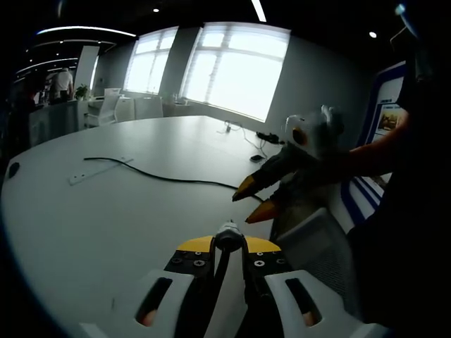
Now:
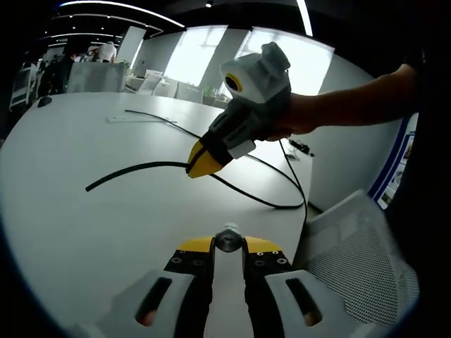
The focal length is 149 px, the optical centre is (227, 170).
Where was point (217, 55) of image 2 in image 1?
[171, 57]
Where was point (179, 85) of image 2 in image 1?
[136, 101]
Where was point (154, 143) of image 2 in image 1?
[115, 200]
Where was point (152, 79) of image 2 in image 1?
[111, 99]
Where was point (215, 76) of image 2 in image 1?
[173, 80]
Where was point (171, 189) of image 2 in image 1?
[139, 252]
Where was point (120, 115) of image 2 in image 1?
[80, 170]
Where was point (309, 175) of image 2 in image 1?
hidden
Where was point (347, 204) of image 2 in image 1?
[308, 224]
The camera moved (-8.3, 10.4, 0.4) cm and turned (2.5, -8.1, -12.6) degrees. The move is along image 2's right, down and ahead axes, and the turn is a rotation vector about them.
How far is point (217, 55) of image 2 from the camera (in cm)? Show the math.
Match in image 1: (171, 57)
Lens distortion: too large to triangulate
Depth ≈ 270.9 cm
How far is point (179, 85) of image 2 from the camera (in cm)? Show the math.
Match in image 1: (136, 101)
Lens distortion: too large to triangulate
Depth ≈ 157.6 cm
